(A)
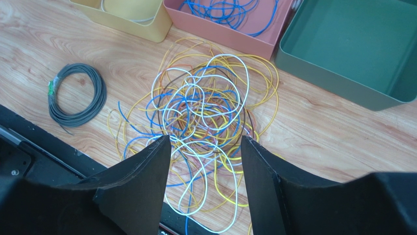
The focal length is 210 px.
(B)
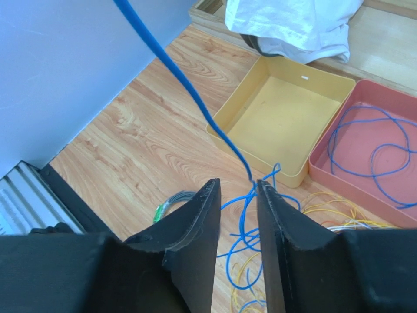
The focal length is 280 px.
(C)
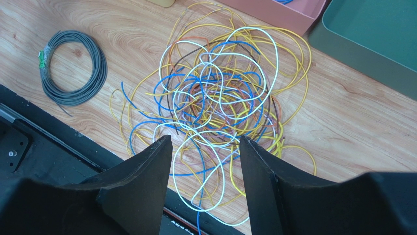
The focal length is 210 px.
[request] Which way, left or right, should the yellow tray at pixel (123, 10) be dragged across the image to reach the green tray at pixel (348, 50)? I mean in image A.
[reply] right
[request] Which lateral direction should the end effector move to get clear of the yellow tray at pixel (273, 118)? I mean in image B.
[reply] left
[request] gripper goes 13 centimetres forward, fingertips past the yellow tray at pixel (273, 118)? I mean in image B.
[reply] no
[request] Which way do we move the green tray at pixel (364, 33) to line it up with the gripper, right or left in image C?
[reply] left
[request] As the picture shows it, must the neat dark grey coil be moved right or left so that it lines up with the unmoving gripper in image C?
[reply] right
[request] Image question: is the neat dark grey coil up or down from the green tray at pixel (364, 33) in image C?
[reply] down
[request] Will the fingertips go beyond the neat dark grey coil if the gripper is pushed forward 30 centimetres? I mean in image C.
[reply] yes
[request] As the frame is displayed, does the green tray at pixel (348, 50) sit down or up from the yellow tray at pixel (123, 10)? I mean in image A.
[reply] down
